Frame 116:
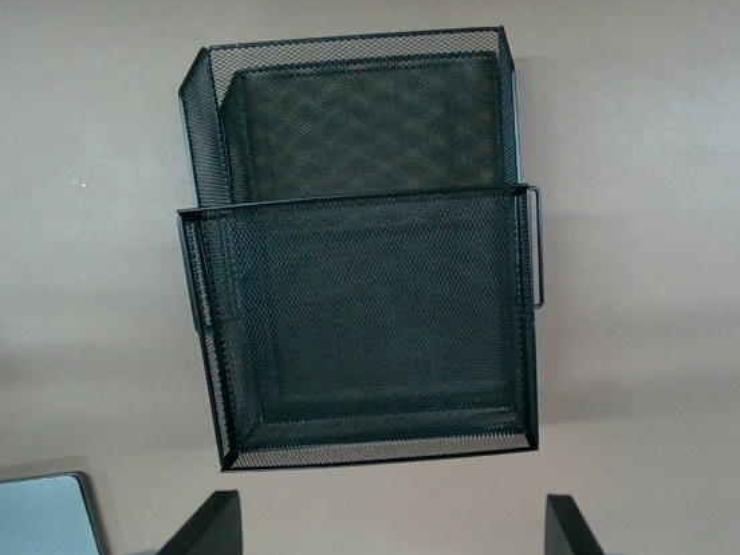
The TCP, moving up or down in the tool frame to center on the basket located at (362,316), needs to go 0.7in up.
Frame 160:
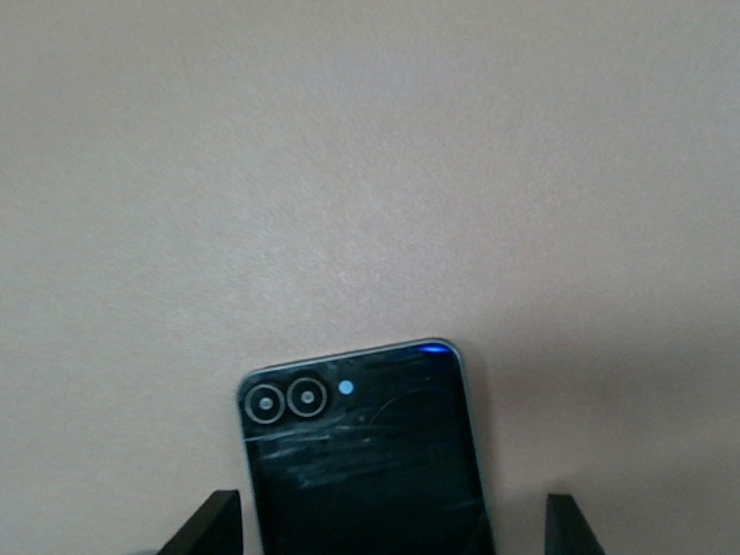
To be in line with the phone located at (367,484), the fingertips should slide 0.4in to the left.
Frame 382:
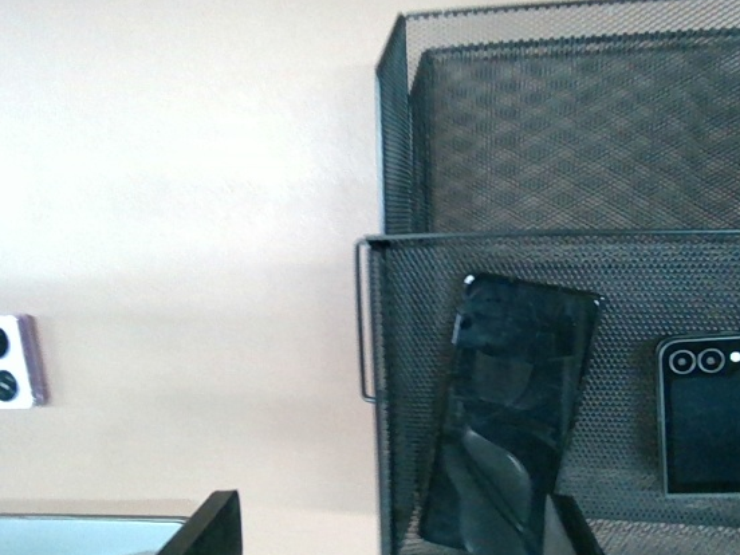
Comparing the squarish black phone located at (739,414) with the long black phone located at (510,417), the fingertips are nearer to the long black phone.
